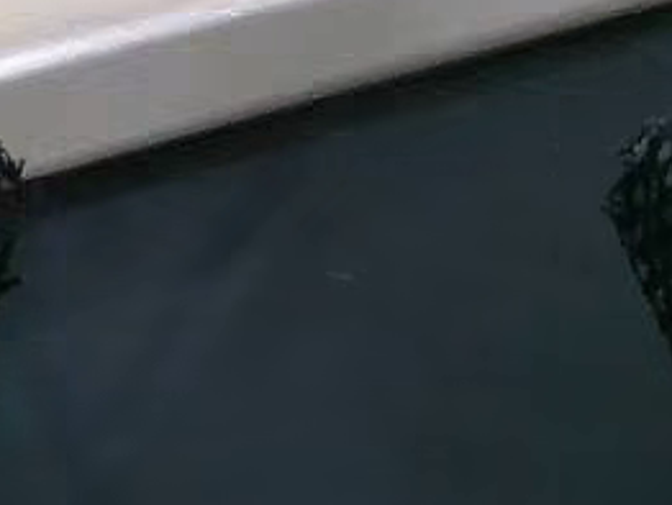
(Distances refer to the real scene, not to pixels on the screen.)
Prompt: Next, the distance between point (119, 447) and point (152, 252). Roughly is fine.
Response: 2 in.

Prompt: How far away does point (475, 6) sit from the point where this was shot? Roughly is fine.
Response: 10 in.

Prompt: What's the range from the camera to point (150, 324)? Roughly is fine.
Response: 9 in.

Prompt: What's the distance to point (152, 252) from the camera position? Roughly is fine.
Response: 10 in.

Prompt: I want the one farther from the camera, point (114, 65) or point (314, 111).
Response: Point (314, 111).

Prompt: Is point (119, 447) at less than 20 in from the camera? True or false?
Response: True.

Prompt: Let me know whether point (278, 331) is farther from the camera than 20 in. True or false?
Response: False.

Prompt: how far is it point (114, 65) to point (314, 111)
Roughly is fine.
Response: 3 in.

